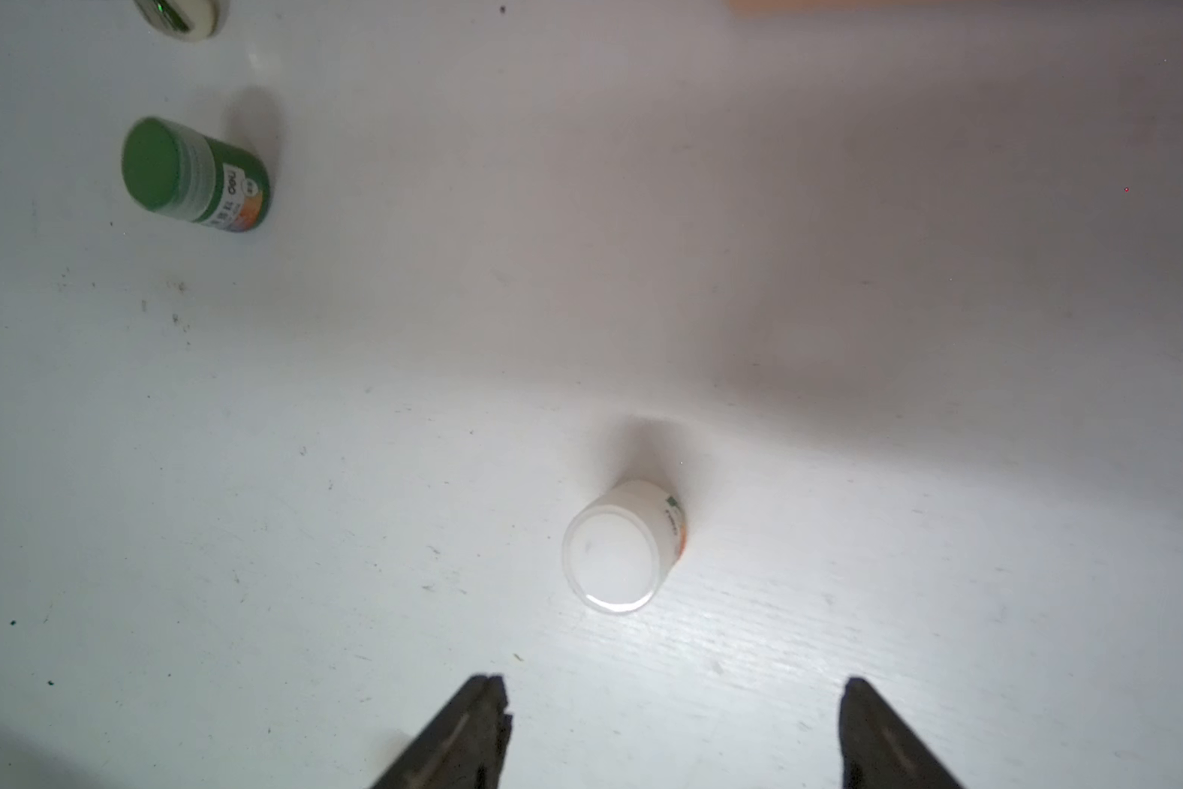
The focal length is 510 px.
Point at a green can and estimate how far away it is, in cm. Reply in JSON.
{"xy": [194, 177], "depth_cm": 19.4}
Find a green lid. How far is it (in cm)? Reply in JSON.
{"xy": [149, 149], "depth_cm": 19.0}
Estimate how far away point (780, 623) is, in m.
0.177
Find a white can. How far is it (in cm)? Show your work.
Location: (624, 540)
Edge pixels: (584, 600), (659, 488)
Apparent size = √((659 - 584)² + (600 - 488)²) = 135 px
Physical size ≈ 4.2 cm
Distance = focal length × physical size / apparent size = 510 × 4.2 / 135 = 15.9 cm
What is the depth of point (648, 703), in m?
0.193
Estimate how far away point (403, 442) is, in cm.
21.2
